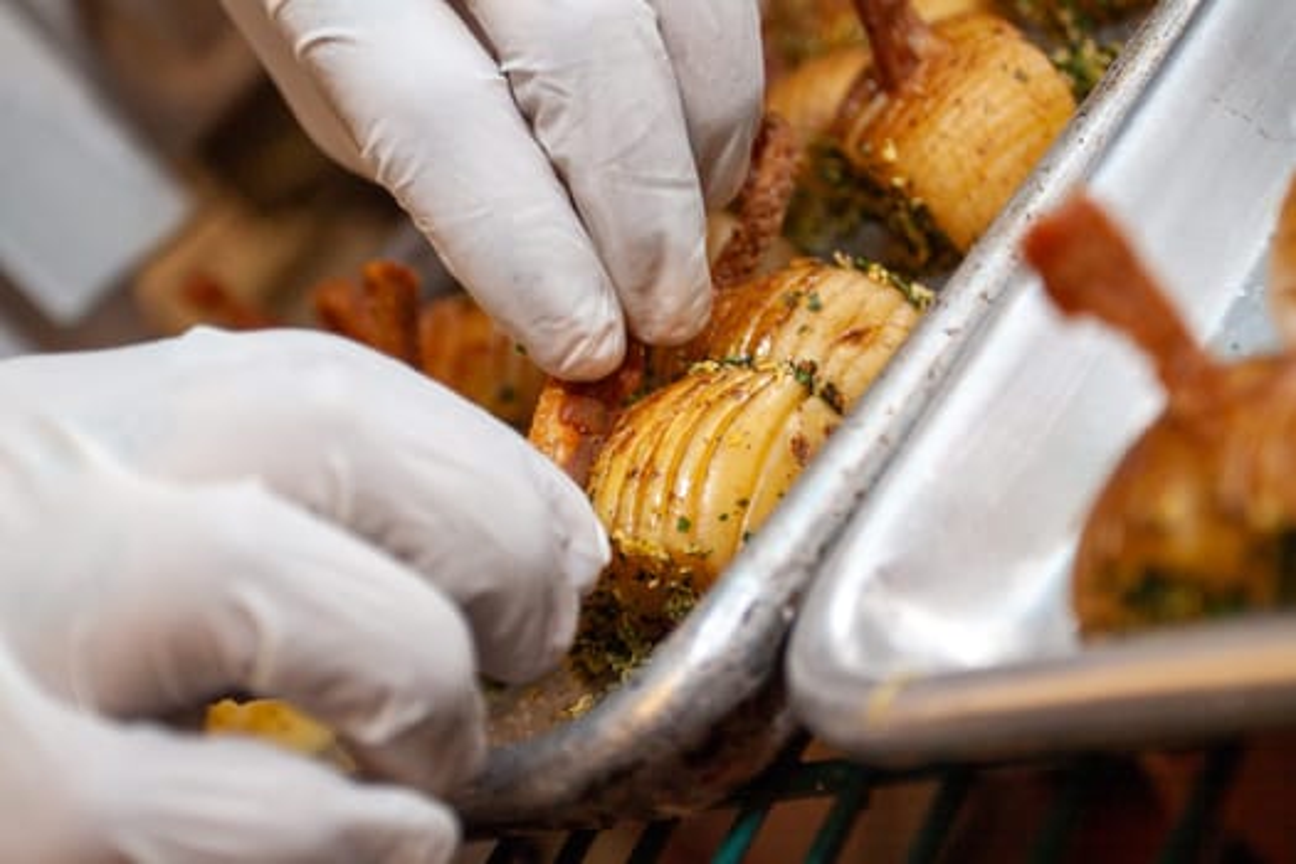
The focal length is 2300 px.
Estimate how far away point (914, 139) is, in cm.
63.2
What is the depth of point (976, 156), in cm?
62.3
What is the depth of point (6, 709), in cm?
45.3
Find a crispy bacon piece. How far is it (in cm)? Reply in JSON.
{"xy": [1117, 292], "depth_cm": 43.3}
